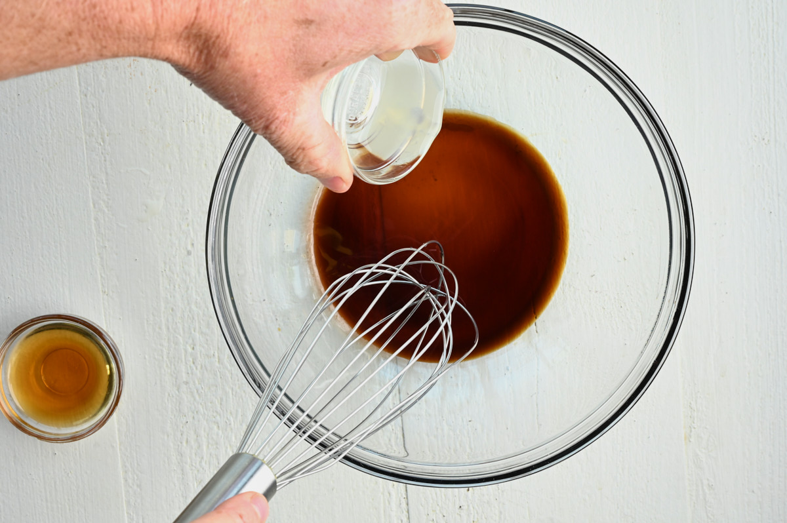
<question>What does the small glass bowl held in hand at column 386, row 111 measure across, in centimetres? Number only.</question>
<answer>6</answer>
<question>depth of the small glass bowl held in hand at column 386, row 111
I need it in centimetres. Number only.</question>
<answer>33</answer>
